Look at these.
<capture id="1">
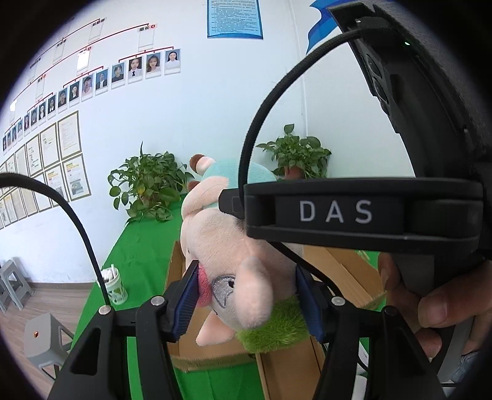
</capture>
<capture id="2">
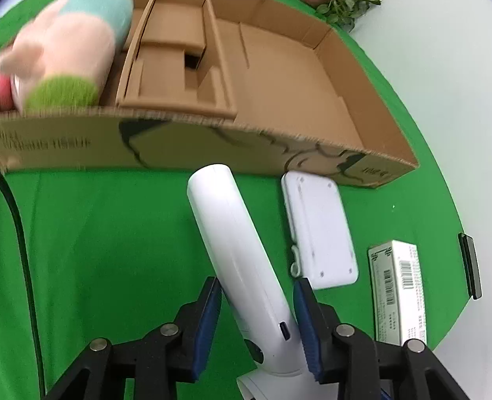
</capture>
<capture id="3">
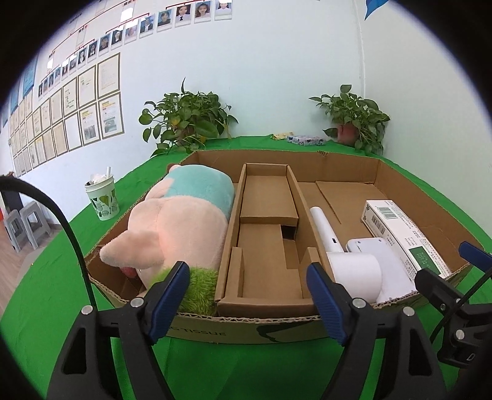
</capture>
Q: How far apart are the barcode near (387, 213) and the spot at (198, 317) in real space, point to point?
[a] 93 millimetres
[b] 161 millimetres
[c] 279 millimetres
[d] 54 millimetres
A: [c]
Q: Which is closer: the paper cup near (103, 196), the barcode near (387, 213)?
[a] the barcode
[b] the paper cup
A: [a]
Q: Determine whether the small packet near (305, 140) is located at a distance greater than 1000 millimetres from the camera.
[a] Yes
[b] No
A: [b]
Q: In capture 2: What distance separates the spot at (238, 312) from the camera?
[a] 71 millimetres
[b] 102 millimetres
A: [b]
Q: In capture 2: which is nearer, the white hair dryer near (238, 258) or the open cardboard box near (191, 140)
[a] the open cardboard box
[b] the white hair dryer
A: [b]
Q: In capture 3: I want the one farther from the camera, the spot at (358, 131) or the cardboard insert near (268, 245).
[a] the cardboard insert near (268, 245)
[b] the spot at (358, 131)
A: [b]
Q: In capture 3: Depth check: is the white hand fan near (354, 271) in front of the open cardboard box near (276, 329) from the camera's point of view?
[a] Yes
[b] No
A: [b]
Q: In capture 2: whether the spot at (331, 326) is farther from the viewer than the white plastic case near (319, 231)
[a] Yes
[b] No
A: [b]
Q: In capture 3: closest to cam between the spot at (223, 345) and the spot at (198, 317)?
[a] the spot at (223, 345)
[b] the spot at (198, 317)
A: [b]
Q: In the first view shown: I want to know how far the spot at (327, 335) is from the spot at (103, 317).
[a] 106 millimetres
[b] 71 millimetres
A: [a]
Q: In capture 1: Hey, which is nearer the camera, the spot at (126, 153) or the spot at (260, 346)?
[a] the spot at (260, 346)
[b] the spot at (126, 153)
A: [a]
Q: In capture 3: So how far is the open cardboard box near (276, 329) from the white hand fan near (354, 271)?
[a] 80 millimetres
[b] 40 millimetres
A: [a]
